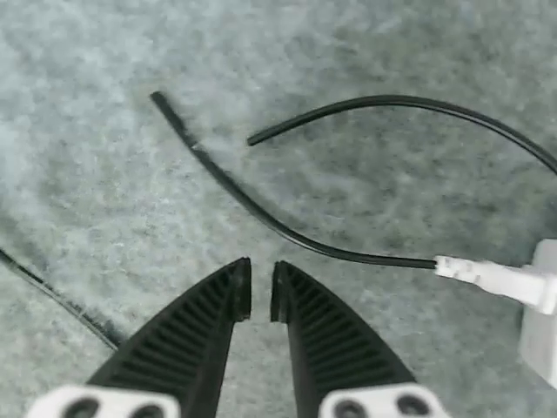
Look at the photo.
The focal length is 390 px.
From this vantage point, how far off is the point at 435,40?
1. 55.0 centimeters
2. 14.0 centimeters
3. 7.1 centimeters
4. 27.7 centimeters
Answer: 2
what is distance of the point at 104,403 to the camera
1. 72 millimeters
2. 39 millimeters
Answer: 1
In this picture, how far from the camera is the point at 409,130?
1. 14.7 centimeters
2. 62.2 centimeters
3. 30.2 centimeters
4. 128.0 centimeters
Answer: 1
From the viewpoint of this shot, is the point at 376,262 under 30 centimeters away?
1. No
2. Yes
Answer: 2
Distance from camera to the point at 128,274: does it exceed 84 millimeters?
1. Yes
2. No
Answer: 1
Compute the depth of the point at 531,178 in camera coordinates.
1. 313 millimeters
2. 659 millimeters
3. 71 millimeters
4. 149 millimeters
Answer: 4
